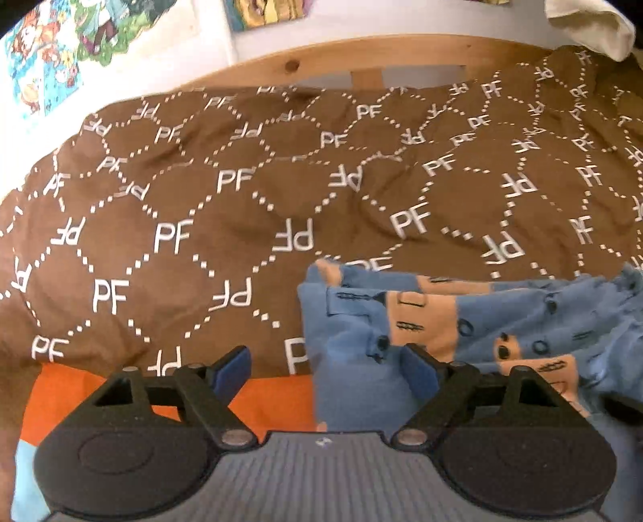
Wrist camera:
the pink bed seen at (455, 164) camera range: not in frame
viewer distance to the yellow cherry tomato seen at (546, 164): yellow cherry tomato not found
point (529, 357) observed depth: 12 cm
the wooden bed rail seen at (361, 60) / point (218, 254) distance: 36 cm
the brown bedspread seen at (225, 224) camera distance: 22 cm
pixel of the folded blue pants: (474, 333)
